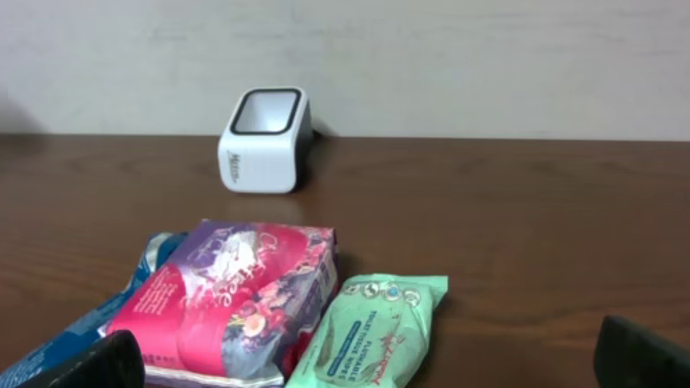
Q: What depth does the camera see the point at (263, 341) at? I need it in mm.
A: about 249 mm
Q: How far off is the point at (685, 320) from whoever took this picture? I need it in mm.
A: about 302 mm
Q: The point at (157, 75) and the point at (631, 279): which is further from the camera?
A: the point at (157, 75)
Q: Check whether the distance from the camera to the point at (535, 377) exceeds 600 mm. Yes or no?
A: no
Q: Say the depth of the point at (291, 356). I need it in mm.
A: about 267 mm
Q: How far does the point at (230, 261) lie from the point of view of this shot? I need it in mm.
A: about 300 mm
